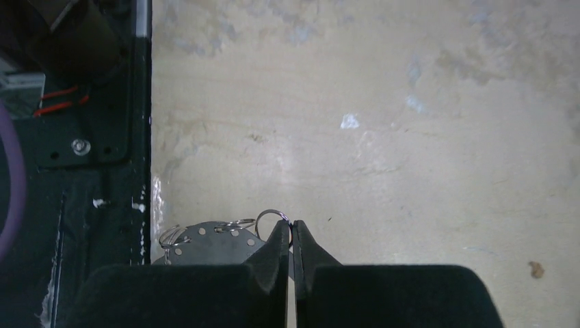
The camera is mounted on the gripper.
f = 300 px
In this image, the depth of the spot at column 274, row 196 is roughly 25.2 centimetres.
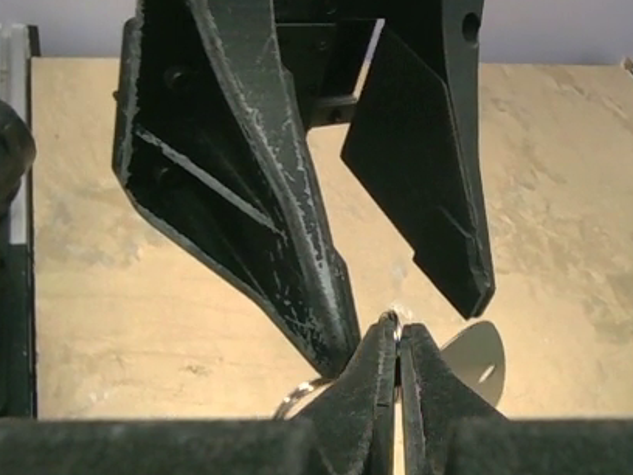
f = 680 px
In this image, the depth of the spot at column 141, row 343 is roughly 46.6 centimetres.
